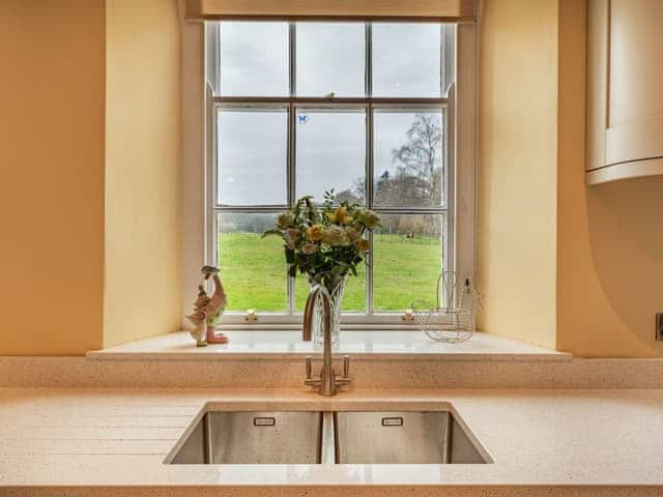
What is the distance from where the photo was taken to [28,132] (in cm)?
128

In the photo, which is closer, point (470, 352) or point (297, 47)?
point (470, 352)

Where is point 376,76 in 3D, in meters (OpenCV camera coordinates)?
(0.18, -0.68, 1.69)

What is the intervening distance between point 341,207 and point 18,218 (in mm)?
977

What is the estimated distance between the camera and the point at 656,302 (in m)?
1.29

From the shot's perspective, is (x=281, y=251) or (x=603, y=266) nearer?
(x=603, y=266)

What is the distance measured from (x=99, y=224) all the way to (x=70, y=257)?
0.13 meters

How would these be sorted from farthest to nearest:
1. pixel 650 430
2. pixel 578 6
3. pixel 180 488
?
pixel 578 6 → pixel 650 430 → pixel 180 488

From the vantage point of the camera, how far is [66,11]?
1.29 m

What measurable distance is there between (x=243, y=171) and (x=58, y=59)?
680 mm

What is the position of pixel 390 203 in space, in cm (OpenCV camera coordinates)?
(23, -18, 168)

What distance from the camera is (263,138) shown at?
170cm

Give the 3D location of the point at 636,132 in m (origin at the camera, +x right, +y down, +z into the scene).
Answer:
(0.77, -0.29, 1.08)

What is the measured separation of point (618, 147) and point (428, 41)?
2.84 feet

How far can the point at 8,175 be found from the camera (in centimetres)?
128

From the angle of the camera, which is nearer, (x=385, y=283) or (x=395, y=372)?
(x=395, y=372)

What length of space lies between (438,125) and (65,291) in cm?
143

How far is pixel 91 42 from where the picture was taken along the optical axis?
1296mm

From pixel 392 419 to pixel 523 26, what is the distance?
133 centimetres

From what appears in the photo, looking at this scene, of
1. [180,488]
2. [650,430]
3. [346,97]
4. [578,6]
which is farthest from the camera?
[346,97]

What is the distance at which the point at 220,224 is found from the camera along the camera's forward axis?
1.70 m

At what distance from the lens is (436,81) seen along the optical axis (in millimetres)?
1689

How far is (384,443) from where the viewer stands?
1206 mm
